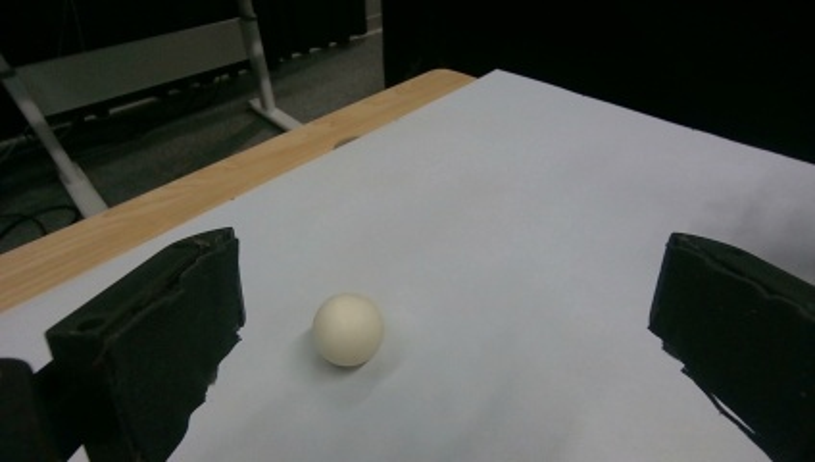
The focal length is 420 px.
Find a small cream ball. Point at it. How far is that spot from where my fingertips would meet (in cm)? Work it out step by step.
Where the fingertips would meet: at (443, 259), depth ~ 11.4 cm
Small cream ball: at (346, 326), depth ~ 21.8 cm
Ahead = object depth - fingertip depth = 21.8 - 11.4 = 10.4 cm
Right of the fingertips ~ -4.1 cm
Down from the fingertips ~ 4.2 cm
Total distance = sqrt(ahead**2 + right**2 + down**2) = sqrt(10.4**2 + (-4.1)**2 + 4.2**2) = 11.9 cm
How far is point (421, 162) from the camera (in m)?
0.400
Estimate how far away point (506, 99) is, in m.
0.503
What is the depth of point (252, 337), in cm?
25.2
